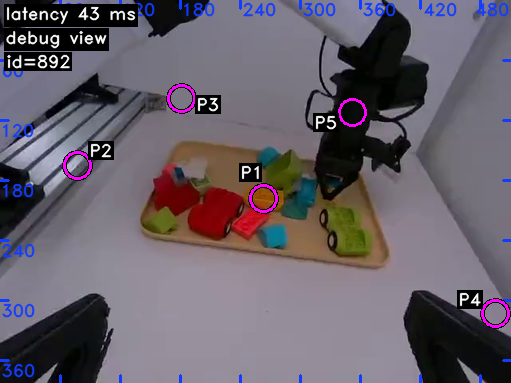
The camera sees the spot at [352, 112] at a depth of 43 cm.
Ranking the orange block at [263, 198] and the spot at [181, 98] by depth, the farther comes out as the spot at [181, 98].
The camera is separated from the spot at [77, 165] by 49 cm.
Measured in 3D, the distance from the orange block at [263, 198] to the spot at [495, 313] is 37 cm.
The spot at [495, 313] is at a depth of 43 cm.
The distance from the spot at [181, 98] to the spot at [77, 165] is 33 cm.
